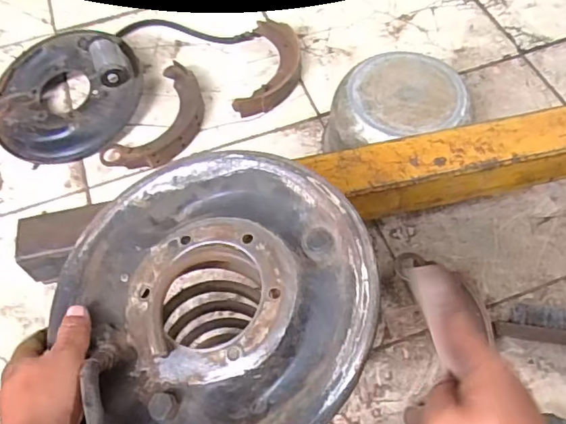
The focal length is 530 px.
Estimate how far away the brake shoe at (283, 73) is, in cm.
96.5
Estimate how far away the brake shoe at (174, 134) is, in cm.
91.5
